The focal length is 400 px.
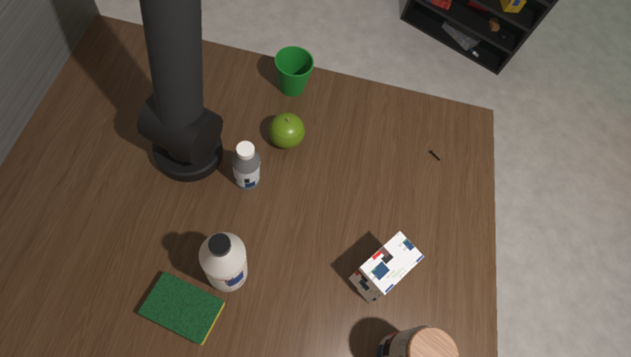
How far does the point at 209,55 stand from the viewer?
0.89 meters

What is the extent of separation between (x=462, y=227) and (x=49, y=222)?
2.494 feet

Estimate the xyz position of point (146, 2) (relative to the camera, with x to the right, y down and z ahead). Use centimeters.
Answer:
(-20.0, -20.8, 47.0)

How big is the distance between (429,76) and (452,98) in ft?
0.49

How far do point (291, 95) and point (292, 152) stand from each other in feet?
0.46

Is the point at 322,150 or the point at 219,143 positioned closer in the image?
the point at 219,143

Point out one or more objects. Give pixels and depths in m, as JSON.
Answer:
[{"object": "bottle", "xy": [224, 261], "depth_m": 0.553}, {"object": "box", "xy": [385, 268], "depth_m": 0.634}, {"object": "cup", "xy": [293, 65], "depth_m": 0.866}, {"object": "sponge", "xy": [182, 308], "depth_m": 0.634}]

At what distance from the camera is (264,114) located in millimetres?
842

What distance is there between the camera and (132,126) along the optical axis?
0.79 metres

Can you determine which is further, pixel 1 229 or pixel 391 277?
pixel 1 229

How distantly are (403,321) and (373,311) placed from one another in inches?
2.21

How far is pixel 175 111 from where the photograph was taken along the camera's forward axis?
0.61m

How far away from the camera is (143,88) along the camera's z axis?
831 mm

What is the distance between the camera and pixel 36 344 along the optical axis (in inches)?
23.92

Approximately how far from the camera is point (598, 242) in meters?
1.61

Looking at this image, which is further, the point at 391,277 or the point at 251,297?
the point at 251,297

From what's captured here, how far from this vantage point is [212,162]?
0.74 m

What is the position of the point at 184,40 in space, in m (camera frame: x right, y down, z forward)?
(-0.169, -0.179, 0.515)
